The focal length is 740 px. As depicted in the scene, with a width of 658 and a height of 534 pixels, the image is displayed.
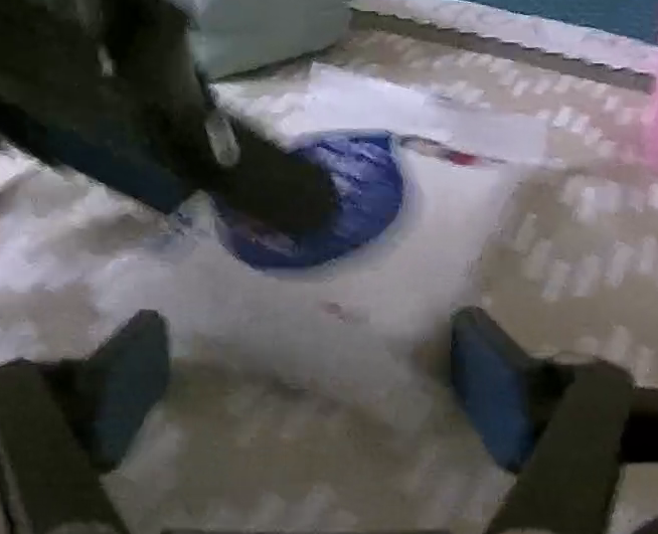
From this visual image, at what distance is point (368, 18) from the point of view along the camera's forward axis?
1.008 ft

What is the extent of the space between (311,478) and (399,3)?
24.8 cm

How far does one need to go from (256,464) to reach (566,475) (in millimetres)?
80

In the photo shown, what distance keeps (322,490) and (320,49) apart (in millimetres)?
190

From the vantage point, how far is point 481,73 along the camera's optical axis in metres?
0.266

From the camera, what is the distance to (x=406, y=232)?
185 mm

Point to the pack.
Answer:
(342, 249)

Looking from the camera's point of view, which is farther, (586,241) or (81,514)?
(586,241)

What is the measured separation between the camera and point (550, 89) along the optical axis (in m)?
0.255

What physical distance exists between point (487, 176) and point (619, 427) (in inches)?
5.32

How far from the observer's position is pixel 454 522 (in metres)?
0.129

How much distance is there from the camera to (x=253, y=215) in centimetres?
13.6

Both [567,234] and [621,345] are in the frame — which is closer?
[621,345]

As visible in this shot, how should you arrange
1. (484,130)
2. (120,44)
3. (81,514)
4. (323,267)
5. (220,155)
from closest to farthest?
(81,514) → (120,44) → (220,155) → (323,267) → (484,130)

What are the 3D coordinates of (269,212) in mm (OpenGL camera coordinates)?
(-11, 10, -137)

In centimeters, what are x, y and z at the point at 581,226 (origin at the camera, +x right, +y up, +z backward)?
(6.7, 0.9, -19.1)

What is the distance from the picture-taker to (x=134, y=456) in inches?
5.53

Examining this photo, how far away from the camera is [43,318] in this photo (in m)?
0.167
